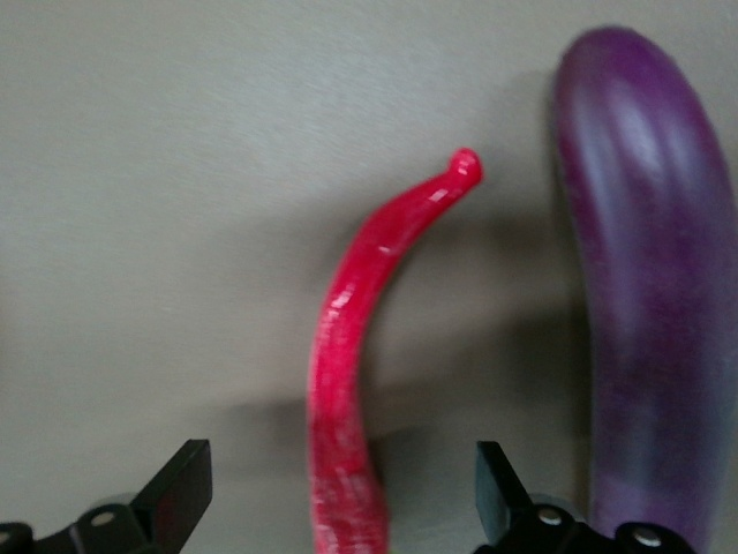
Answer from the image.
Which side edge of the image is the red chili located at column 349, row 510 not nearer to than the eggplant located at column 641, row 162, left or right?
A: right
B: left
A

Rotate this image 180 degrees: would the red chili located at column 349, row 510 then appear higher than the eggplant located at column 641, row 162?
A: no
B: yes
B

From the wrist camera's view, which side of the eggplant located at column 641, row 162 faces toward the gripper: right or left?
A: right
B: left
B

